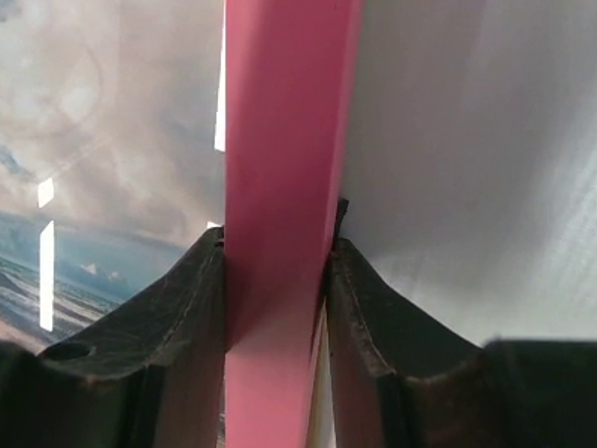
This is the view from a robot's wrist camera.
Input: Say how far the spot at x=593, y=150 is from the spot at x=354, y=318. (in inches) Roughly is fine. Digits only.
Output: 2
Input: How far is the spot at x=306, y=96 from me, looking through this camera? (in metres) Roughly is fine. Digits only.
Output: 0.10
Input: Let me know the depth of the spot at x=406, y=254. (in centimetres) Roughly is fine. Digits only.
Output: 14
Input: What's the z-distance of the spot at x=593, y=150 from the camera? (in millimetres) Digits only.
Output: 112
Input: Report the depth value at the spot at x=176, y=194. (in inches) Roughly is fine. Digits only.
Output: 6
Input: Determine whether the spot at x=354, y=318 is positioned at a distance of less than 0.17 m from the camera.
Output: Yes.
